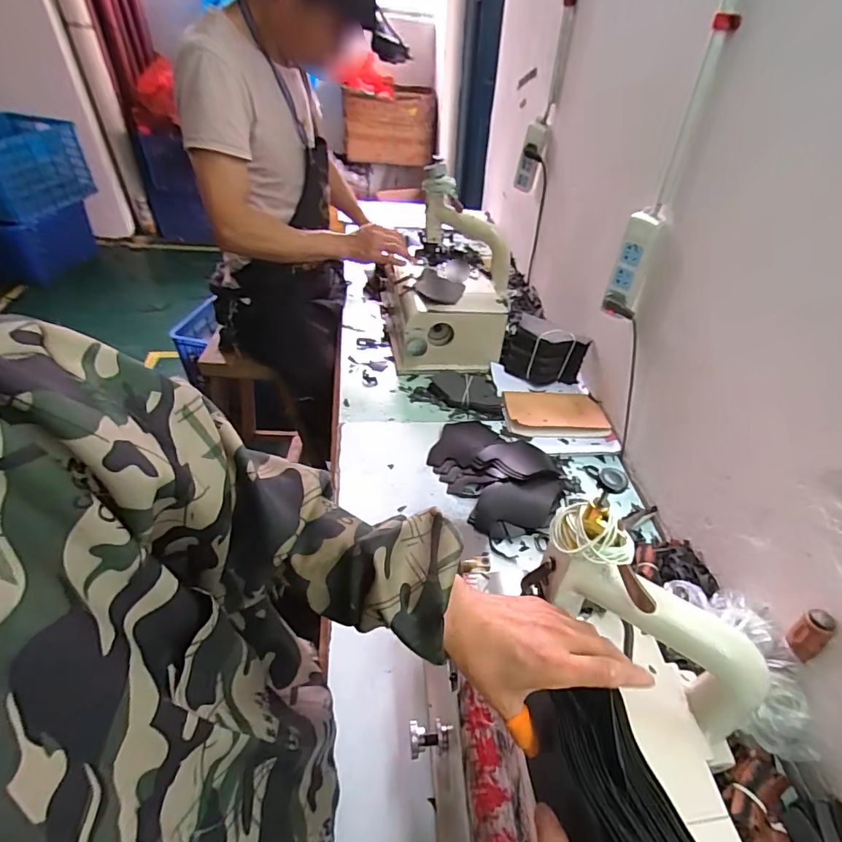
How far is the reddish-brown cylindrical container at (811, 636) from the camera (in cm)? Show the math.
Opposite edges: (792, 653), (831, 615)
Physical size ≈ 5.9 cm
Size in the image = √((831 - 792)² + (653 - 615)²) = 54 px
Focal length ≈ 480 px
Depth = focal length × physical size / size in the image = 480 × 5.9 / 54 = 52.4 cm
